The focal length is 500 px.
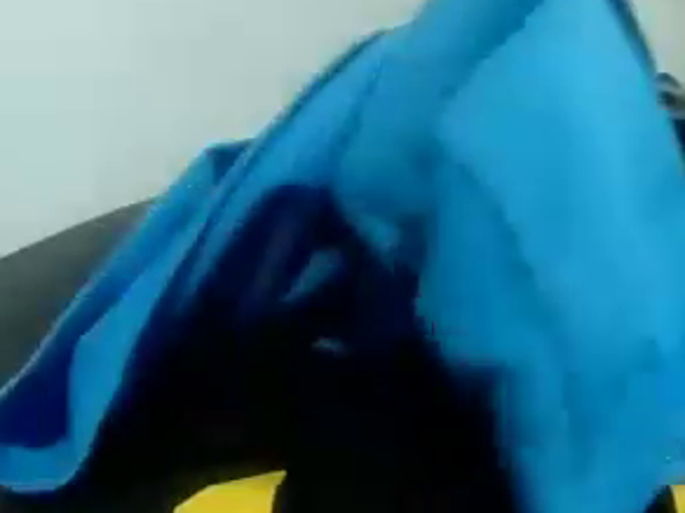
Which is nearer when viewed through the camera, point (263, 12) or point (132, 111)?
point (132, 111)

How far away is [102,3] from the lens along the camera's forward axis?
0.474 meters

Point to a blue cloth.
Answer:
(517,190)

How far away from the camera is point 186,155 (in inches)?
23.53

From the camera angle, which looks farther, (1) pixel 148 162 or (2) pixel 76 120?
(1) pixel 148 162

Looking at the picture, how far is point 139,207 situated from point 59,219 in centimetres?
10.1

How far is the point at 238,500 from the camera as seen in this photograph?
8.8 cm

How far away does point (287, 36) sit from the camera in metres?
0.647

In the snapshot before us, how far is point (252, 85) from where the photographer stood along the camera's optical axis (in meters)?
0.635

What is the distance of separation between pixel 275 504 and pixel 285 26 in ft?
2.187

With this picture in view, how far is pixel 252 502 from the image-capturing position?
0.088 metres

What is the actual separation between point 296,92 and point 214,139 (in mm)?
144

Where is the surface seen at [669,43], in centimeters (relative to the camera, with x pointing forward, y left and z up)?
(144.9, -118.3, 83.8)

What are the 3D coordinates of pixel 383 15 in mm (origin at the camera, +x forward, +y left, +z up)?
(744, -48, 392)

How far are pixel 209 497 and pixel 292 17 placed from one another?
26.49 inches

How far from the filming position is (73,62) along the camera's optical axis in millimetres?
474

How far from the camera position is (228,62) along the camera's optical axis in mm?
604
